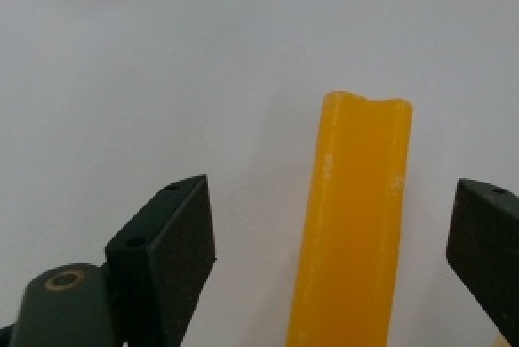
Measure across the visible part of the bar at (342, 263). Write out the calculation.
Actual span ≈ 2.9 cm
Opposite edges: (300, 257), (395, 271)
Apparent span = √((395 - 300)² + (271 - 257)²) = 96 px
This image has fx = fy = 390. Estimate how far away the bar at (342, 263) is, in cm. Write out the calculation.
Distance = focal length · actual span / apparent span = 390 · 2.9 / 96 = 11.8 cm
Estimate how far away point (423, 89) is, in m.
0.20
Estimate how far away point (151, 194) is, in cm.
18.3
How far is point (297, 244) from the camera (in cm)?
17.9
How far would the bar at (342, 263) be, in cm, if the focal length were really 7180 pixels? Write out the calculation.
Distance = focal length · actual span / apparent span = 7180 · 2.9 / 96 = 216.9 cm
